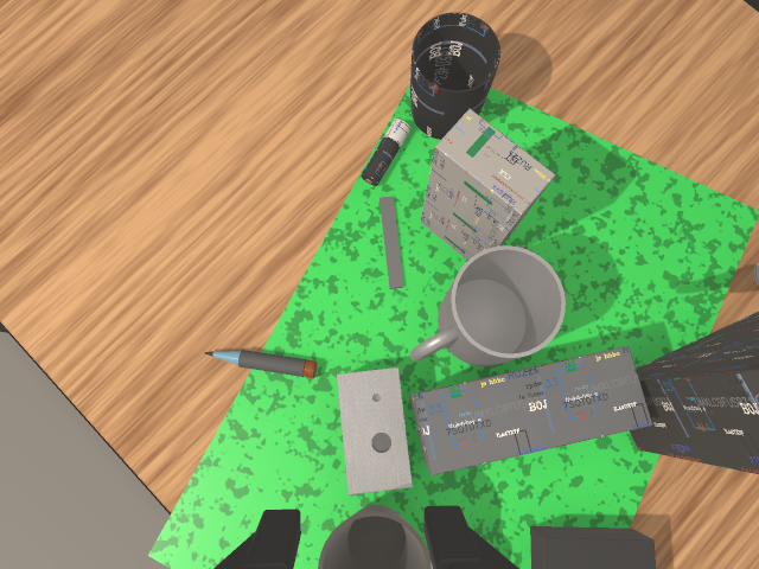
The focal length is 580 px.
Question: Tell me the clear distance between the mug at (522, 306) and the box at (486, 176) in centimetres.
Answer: 0.6 cm

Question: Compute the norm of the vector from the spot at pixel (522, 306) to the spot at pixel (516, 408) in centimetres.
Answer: 12.8 cm

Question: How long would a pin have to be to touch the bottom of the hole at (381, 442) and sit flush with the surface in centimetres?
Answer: 2.2 cm

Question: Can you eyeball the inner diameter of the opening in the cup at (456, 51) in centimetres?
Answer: 7.0 cm

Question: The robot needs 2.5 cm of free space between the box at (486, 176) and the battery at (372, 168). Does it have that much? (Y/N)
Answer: Y

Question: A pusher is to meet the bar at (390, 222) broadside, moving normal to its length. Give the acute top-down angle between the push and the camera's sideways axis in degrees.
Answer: 3 deg

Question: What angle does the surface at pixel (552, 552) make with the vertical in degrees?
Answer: 90 deg

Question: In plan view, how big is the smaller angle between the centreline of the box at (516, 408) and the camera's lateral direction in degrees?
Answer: 12 deg

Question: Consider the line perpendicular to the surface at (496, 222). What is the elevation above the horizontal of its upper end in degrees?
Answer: 0 deg

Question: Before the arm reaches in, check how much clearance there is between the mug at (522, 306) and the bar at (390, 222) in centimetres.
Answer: 3.7 cm

